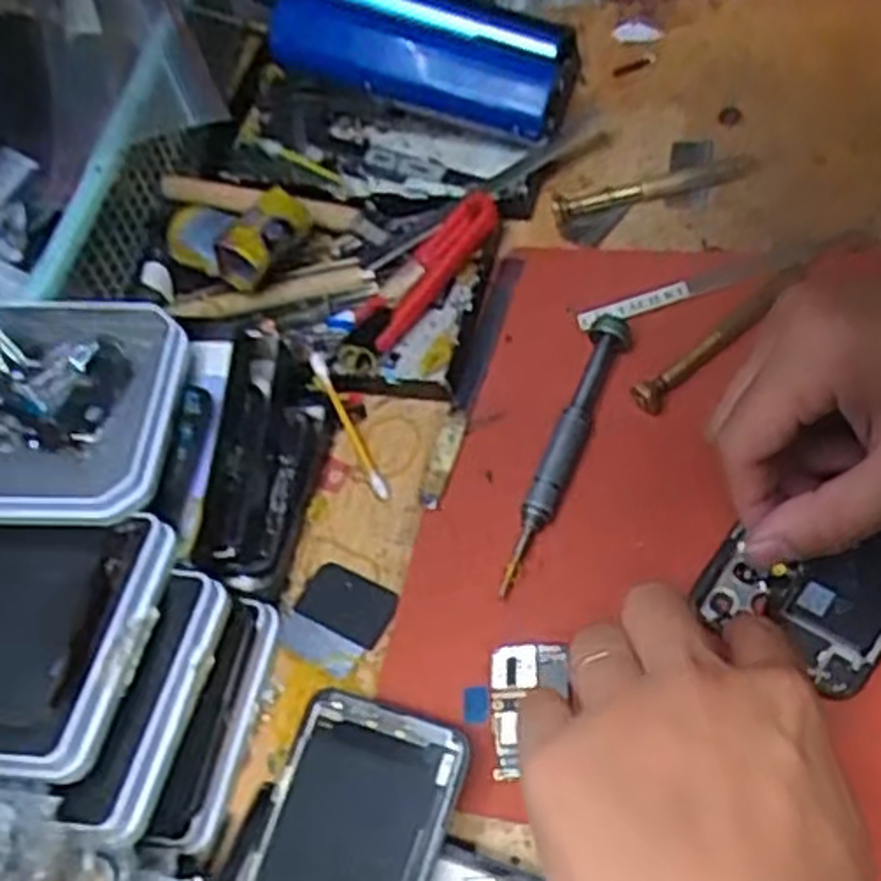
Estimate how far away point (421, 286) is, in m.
0.445
